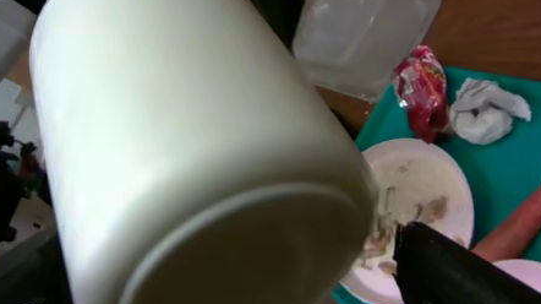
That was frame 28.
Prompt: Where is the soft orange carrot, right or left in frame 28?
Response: right

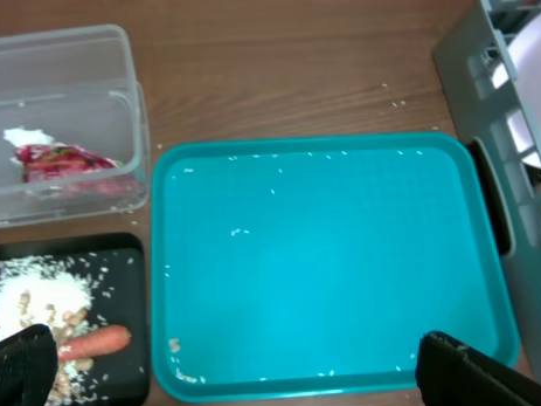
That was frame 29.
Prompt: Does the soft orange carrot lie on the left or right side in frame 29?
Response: left

